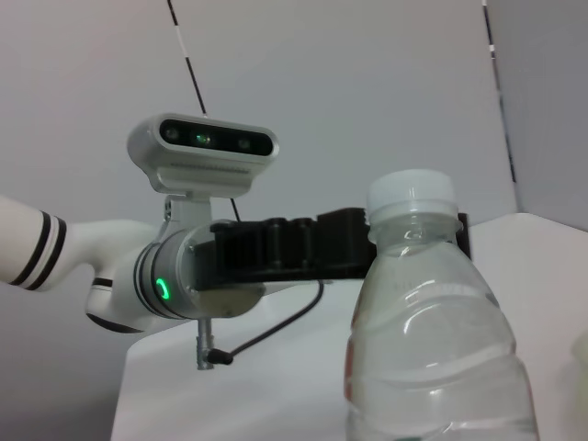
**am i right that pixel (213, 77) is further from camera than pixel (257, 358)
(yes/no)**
yes

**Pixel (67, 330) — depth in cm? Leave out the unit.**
76.8

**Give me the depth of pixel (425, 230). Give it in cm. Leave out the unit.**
22.4

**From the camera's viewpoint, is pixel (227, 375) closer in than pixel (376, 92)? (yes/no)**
yes

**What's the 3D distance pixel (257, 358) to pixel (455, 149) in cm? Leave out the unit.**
41.7

